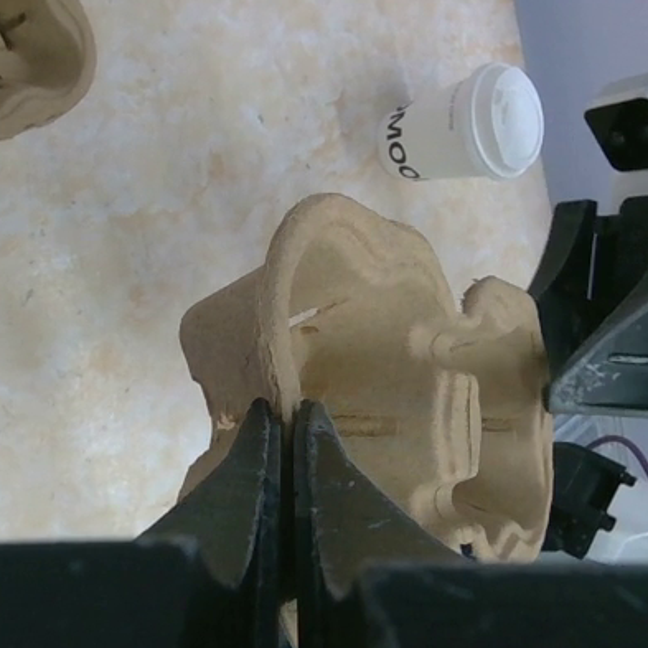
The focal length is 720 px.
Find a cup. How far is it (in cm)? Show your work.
Position in the image: (460, 134)
Edges: (382, 123), (542, 120)
Span in the image = √((542 − 382)² + (123 − 120)²) = 160 px
True span ≈ 13.0 cm
Distance = focal length × true span / span in the image = 720 × 13.0 / 160 = 58.5 cm
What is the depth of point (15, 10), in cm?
37.8
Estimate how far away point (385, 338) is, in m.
0.191
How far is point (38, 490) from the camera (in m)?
0.437
